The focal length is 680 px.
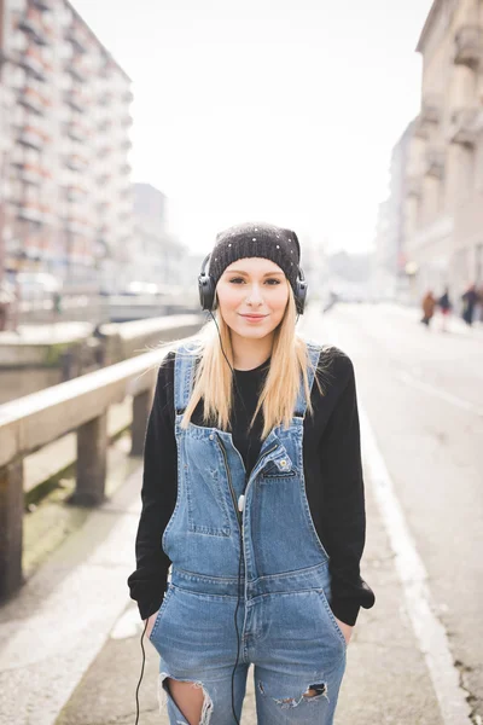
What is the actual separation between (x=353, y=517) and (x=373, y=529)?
3238 millimetres

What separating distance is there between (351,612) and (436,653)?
1.73 meters

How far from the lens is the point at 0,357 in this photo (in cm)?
1243

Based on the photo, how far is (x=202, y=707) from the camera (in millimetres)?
1744

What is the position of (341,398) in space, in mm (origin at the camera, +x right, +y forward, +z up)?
(270, 1850, -96)

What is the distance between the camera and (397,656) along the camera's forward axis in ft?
10.5

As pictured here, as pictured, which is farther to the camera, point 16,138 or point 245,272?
point 16,138

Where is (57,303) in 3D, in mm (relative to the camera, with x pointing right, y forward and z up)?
(-5339, 19812, 1698)

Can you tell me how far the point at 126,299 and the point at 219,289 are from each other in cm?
4150

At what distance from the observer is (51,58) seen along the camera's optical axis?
7006cm

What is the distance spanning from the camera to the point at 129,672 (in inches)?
119

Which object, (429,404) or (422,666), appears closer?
(422,666)

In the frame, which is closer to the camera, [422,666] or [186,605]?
[186,605]

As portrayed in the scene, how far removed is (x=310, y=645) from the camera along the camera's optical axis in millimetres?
1716

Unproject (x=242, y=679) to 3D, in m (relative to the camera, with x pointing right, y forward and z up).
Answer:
(0.00, 1.80, -0.83)

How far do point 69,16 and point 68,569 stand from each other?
80279 millimetres

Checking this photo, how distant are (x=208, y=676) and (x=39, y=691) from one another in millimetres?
1484

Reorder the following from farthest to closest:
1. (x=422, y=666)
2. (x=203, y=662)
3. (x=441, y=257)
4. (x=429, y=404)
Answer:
(x=441, y=257) > (x=429, y=404) > (x=422, y=666) > (x=203, y=662)

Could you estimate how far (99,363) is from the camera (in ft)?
41.3

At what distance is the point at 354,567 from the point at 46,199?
2898 inches

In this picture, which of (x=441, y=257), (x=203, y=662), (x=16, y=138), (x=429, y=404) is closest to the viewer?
(x=203, y=662)

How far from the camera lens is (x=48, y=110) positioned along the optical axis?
70875 mm

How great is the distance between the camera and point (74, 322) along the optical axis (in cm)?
2341
